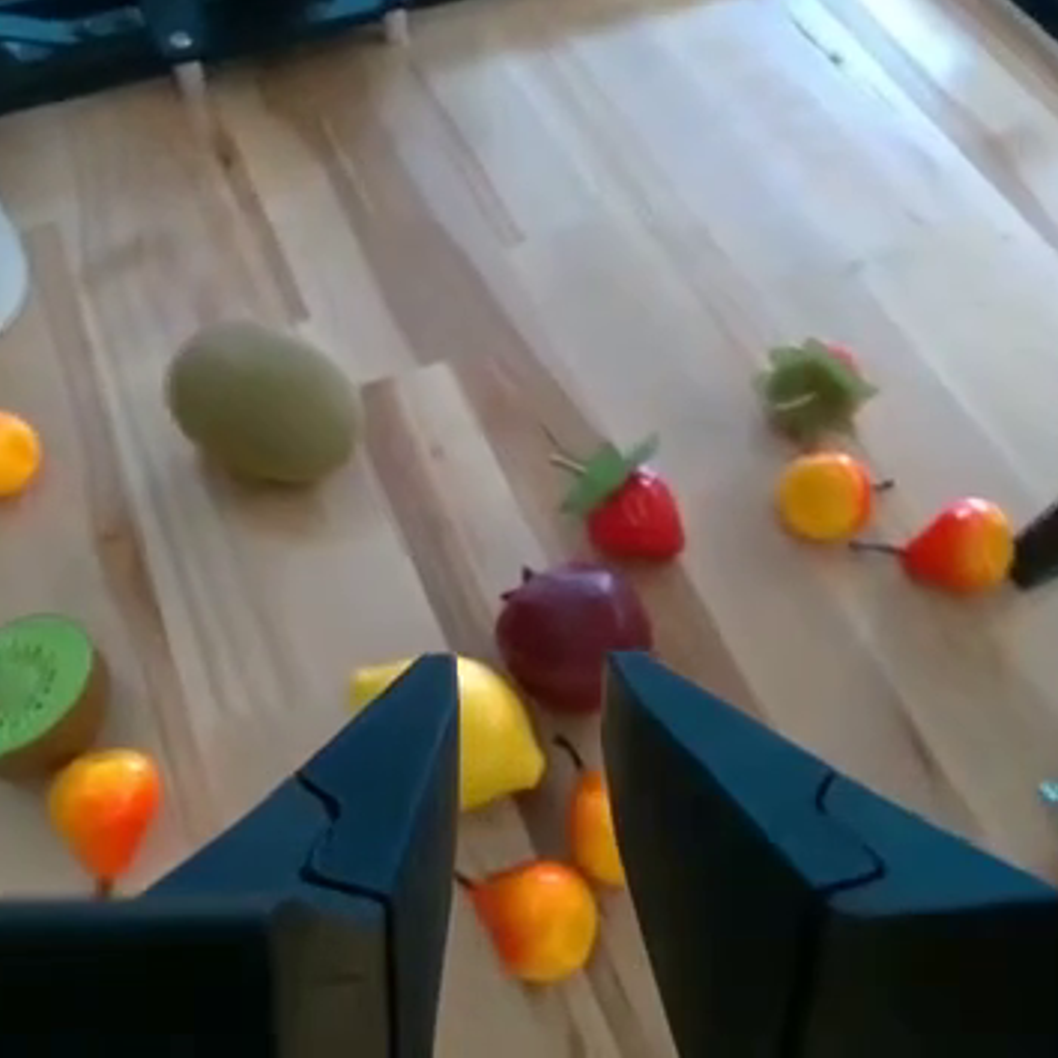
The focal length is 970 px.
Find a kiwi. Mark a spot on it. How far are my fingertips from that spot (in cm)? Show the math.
Where the fingertips would meet: at (547, 686), depth ≈ 10.9 cm
Kiwi: at (19, 700), depth ≈ 28.5 cm
Ahead = object depth - fingertip depth = 28.5 - 10.9 = 17.6 cm
Right of the fingertips ≈ -13.9 cm
Down from the fingertips ≈ 3.5 cm
Distance = sqrt(ahead^2 + right^2 + down^2) = sqrt(17.6^2 + (-13.9)^2 + 3.5^2) = 22.7 cm
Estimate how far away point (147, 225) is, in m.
0.430
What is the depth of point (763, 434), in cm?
36.9
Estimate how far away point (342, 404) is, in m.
0.344
